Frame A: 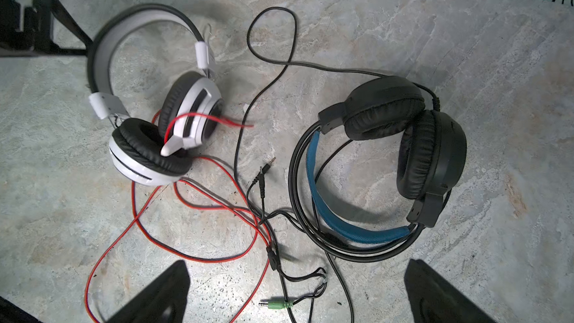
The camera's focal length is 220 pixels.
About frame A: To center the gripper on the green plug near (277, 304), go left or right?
left
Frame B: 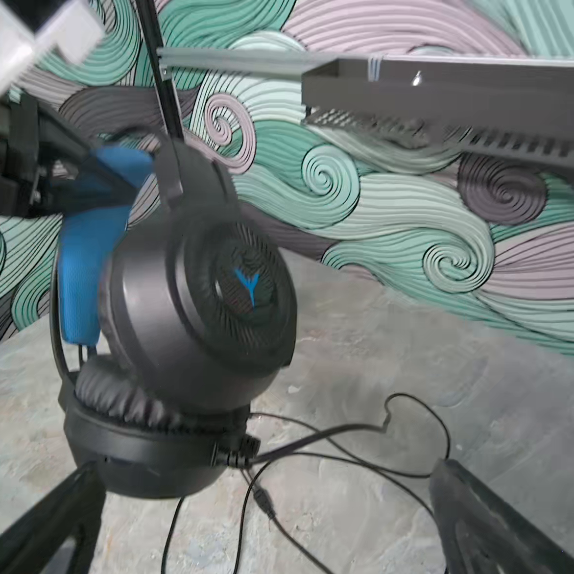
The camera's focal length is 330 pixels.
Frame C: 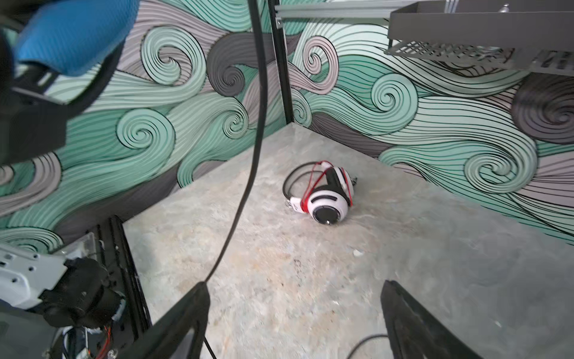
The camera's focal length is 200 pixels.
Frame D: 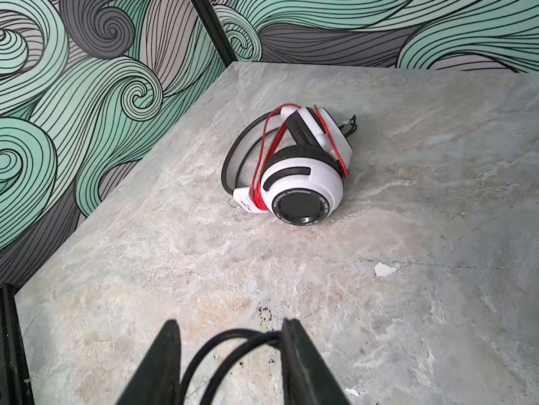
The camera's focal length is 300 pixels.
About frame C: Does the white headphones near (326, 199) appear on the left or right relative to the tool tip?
right
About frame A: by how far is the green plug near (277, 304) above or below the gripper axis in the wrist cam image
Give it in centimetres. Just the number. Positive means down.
23
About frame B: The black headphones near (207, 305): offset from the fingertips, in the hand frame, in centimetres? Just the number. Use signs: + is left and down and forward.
(2, -2, 6)
